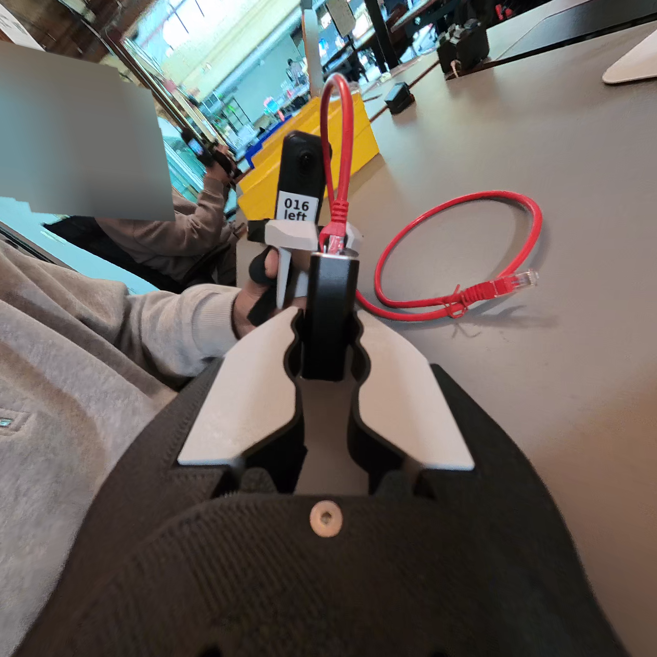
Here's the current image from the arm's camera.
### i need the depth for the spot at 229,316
Approx. 31.5 cm.

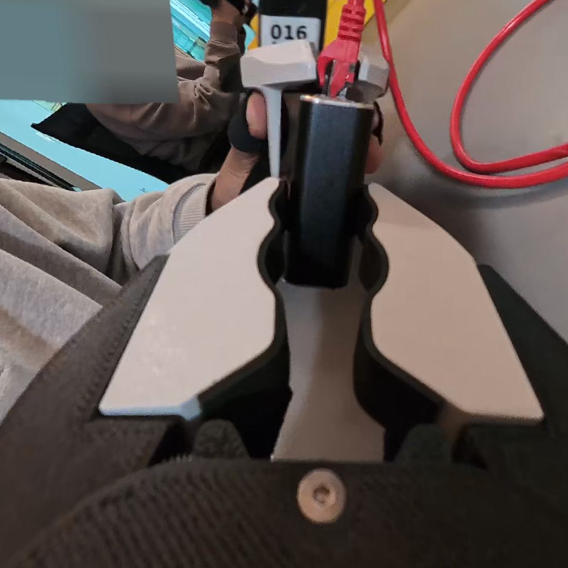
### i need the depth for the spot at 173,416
Approx. 7.0 cm.

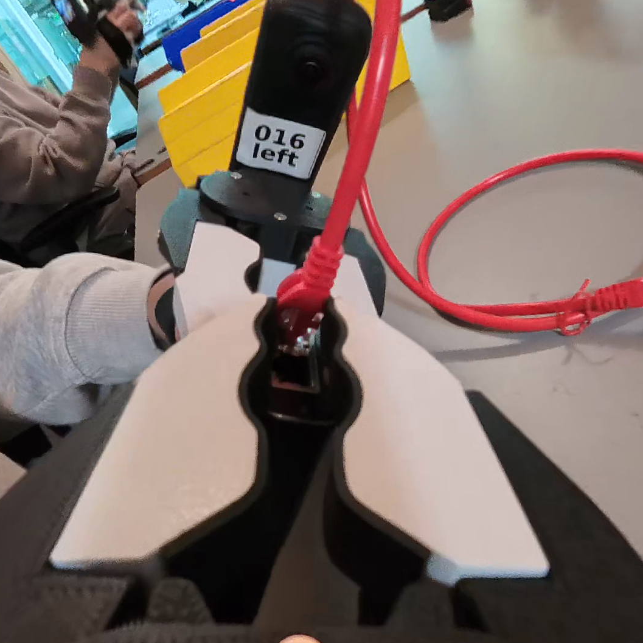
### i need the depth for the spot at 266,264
Approx. 22.9 cm.

